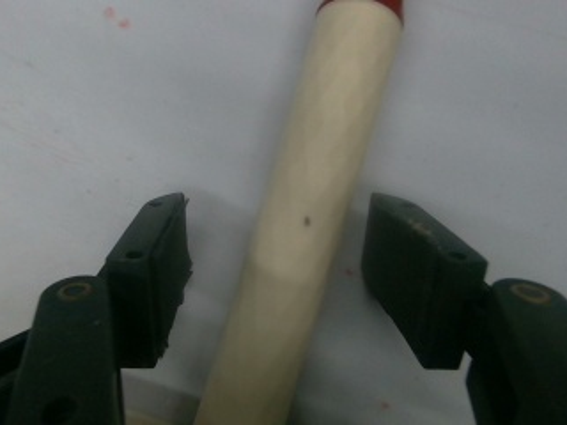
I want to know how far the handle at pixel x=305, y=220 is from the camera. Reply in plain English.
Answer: In this image, the depth of the handle at pixel x=305, y=220 is roughly 98 mm.
